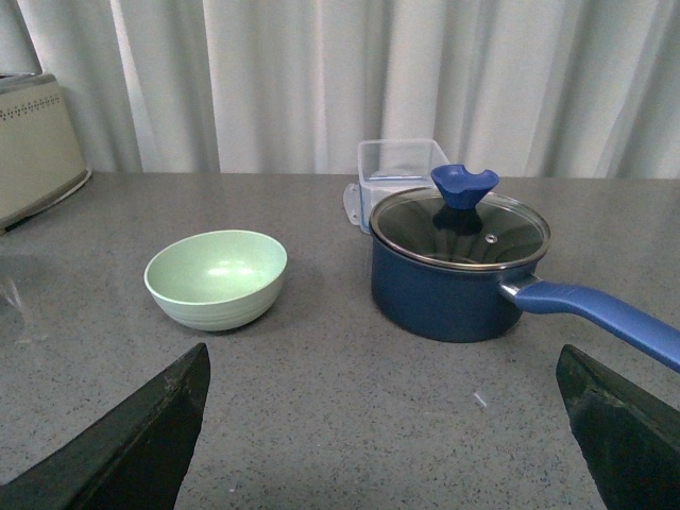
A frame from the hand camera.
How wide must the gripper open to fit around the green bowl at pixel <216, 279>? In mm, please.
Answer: 126 mm.
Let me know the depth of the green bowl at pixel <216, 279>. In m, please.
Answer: 0.463 m.
